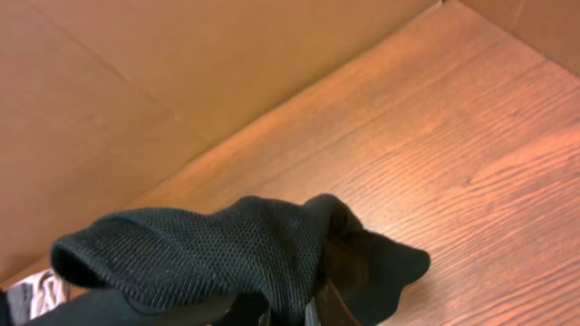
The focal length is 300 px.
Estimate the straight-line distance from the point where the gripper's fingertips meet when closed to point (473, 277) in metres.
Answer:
0.469

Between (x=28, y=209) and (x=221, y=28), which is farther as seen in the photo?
(x=28, y=209)

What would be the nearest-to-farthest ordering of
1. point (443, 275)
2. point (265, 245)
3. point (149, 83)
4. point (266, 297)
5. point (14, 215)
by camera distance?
1. point (266, 297)
2. point (265, 245)
3. point (443, 275)
4. point (149, 83)
5. point (14, 215)

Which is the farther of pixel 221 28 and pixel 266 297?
pixel 221 28

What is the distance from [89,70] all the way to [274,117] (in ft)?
1.251

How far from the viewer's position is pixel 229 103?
2.192 ft

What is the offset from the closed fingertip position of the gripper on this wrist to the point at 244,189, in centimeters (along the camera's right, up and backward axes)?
(-9.7, -2.8, -56.7)

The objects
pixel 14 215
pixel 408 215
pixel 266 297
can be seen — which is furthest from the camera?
pixel 14 215

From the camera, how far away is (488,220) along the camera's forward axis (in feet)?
1.524

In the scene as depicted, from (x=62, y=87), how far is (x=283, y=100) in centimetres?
44.0

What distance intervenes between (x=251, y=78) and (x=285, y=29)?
12.4 cm

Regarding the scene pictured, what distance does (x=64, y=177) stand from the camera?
2.052 ft

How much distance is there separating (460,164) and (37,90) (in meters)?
0.723

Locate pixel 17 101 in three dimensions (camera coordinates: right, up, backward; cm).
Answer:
(-43.7, 9.7, -47.2)

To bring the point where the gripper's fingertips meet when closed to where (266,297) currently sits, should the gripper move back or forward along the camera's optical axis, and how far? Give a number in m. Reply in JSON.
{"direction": "back", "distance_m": 0.029}

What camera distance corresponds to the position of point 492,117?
528 mm

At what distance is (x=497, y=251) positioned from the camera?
1.456 feet

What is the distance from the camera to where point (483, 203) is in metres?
0.477

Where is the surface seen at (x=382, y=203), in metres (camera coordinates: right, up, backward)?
(0.175, -0.076, -0.538)

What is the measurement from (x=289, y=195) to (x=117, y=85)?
0.383 m

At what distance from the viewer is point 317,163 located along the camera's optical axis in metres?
0.622

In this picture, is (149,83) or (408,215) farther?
(149,83)

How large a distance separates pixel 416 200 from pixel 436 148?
0.107m

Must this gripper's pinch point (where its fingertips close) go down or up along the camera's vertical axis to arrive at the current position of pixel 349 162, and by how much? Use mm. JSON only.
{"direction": "up", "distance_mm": 33}

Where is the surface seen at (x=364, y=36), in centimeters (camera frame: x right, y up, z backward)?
(18.0, 29.2, -68.3)

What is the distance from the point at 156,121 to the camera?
24.41 inches

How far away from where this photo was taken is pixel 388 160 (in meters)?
0.566
